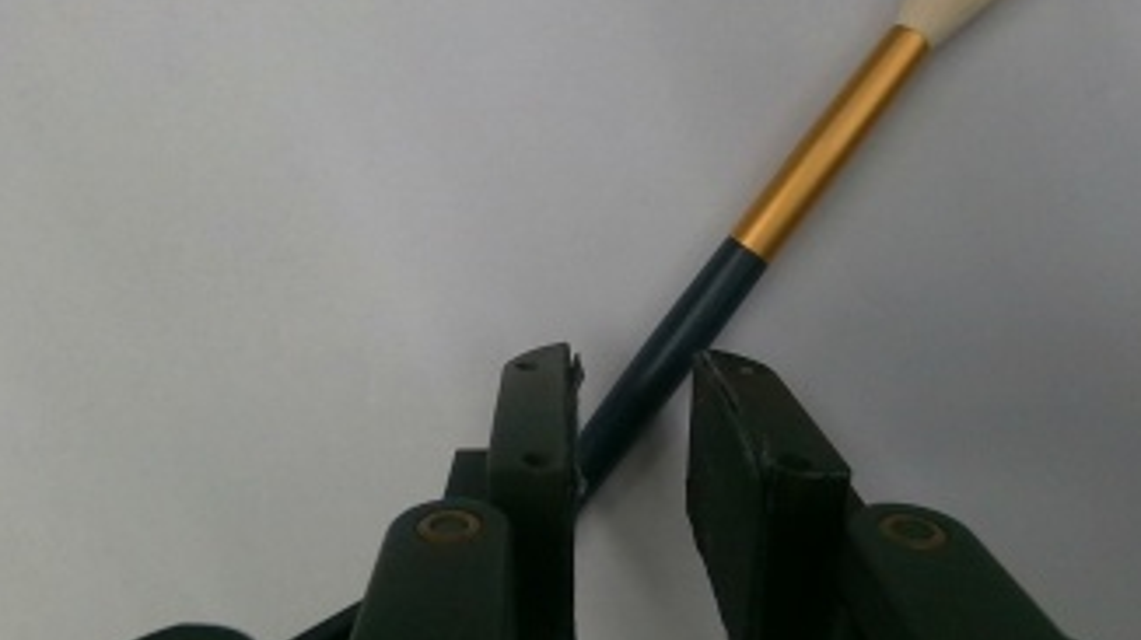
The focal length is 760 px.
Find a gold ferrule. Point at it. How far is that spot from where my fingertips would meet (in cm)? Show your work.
Where the fingertips would meet: pixel (623, 415), depth: about 11.2 cm
Gold ferrule: pixel (820, 152), depth: about 11.2 cm
Forward = object depth - fingertip depth = 11.2 - 11.2 = 0.0 cm
Right of the fingertips: about 2.9 cm
Down from the fingertips: about -3.9 cm
Distance = sqrt(forward^2 + right^2 + down^2) = sqrt(0.0^2 + 2.9^2 + (-3.9)^2) = 4.9 cm
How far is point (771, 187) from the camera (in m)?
0.115
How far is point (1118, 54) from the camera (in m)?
0.106
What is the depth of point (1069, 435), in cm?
11.5
